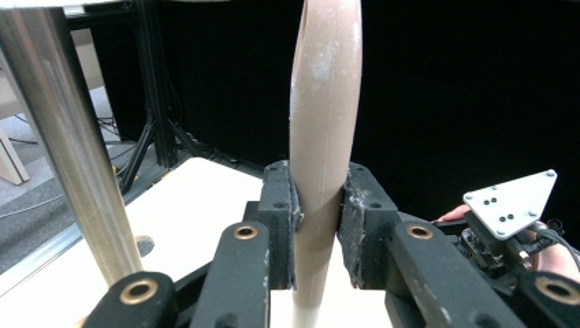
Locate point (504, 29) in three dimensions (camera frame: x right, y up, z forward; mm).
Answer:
(603, 376, 822)

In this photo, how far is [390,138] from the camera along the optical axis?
1.130 m

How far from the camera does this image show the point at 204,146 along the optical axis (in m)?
1.601

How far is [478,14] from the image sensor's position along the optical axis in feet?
2.722

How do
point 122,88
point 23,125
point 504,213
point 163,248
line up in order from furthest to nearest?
point 23,125, point 122,88, point 163,248, point 504,213

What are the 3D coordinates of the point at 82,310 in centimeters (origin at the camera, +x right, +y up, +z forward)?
(-27.0, -19.4, 38.4)

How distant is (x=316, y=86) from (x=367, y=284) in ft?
0.184

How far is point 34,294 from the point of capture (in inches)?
15.54

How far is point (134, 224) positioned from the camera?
509mm

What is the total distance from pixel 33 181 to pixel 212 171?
1.477 meters

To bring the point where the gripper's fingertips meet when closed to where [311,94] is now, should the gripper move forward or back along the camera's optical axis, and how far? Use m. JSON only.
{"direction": "back", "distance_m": 0.033}

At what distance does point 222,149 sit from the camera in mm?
1554

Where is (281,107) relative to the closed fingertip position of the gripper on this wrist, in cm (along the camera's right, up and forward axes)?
(-4.2, 24.5, 114.4)

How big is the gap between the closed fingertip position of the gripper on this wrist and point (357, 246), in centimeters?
3.7

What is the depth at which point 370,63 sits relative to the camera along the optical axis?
102.5cm

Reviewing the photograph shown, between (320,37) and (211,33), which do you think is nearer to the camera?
(320,37)

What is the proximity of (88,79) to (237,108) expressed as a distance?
3.097ft

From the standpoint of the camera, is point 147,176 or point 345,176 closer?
point 345,176

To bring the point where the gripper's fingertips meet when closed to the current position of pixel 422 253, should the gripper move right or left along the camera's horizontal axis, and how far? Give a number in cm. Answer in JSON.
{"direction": "right", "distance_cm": 1.7}

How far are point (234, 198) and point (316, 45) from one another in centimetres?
54.0

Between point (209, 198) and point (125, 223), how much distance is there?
1.525ft

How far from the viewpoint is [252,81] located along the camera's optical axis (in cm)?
125.3

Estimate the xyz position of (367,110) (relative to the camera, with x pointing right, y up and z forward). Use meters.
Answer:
(0.296, 0.201, 1.114)

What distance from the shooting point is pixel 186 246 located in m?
0.483

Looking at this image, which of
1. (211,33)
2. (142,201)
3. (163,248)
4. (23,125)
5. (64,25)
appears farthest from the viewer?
(23,125)

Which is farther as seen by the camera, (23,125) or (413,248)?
(23,125)

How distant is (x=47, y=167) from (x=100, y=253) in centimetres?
197.9
